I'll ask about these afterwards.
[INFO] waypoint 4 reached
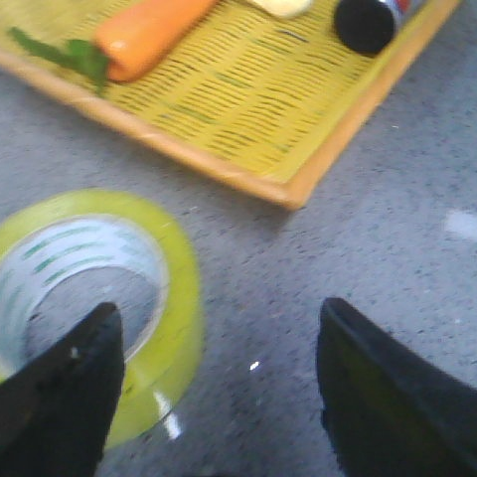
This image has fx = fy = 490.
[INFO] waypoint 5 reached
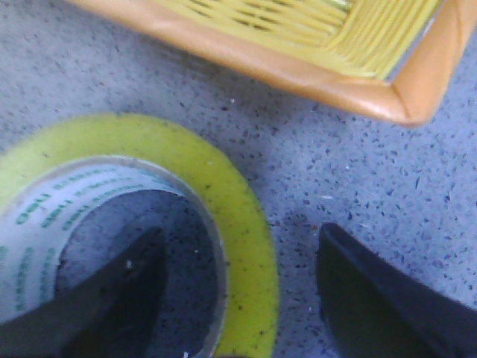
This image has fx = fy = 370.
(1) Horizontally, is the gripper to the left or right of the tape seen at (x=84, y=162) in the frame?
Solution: right
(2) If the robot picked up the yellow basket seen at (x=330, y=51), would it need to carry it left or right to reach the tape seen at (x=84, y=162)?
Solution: left
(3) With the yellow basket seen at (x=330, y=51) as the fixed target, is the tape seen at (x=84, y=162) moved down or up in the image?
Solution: up
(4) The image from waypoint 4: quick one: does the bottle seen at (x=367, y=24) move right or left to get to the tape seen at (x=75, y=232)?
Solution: left
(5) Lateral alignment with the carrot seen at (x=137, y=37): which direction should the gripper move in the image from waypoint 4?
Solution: left
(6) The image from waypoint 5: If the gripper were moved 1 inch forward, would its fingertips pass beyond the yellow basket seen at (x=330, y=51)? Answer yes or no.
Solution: no
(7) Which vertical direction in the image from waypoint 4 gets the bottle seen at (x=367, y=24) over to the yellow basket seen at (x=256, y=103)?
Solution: down
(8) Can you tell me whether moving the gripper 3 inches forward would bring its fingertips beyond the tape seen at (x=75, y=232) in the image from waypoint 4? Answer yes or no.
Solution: no
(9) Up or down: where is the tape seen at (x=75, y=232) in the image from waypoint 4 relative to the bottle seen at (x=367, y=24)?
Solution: down
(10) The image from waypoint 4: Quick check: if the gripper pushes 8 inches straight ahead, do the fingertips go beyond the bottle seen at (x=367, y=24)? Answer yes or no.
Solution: no
